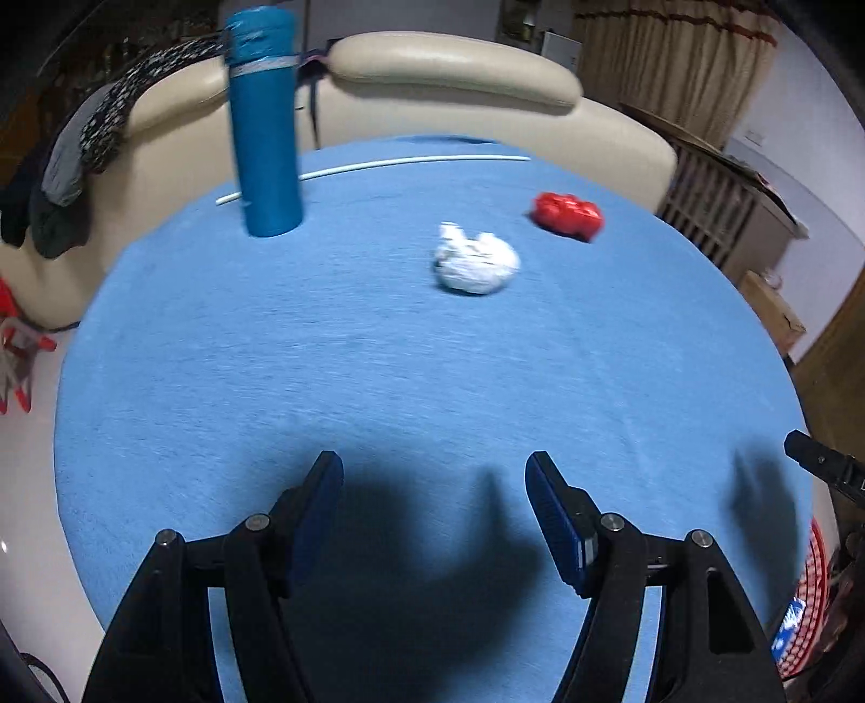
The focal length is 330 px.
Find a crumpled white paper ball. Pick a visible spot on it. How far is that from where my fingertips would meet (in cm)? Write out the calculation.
Where the fingertips would meet: at (431, 457), depth ~ 13.1 cm
Crumpled white paper ball: at (476, 264), depth ~ 20.1 cm
Forward = object depth - fingertip depth = 20.1 - 13.1 = 7.0 cm
Right of the fingertips ~ 2.8 cm
Down from the fingertips ~ -10.2 cm
Distance = sqrt(forward**2 + right**2 + down**2) = sqrt(7.0**2 + 2.8**2 + (-10.2)**2) = 12.7 cm
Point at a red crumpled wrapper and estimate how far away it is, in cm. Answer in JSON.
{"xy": [567, 214], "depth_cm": 29.9}
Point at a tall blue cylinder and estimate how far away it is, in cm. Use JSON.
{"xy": [264, 125], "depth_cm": 18.3}
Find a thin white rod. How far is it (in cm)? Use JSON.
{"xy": [378, 164], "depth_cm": 40.5}
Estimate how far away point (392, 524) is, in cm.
13.1
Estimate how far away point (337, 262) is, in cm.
24.3
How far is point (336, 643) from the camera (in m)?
0.094
